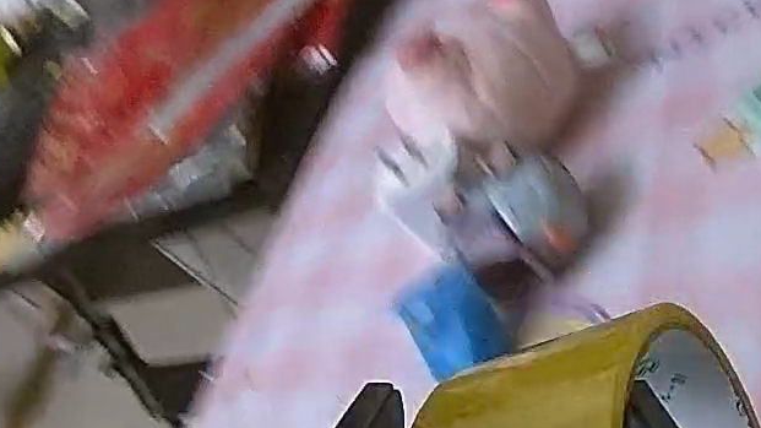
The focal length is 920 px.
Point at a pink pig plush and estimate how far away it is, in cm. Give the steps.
Pixel: (494, 76)
Endpoints: (406, 135), (566, 39)
Span in pixels = √((566 - 406)² + (135 - 39)²) = 187 px
Actual span ≈ 8.8 cm
Distance = focal length · actual span / span in pixels = 920 · 8.8 / 187 = 43.3 cm
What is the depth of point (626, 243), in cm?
38.2
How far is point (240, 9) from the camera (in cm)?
71.5
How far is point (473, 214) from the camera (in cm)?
38.8
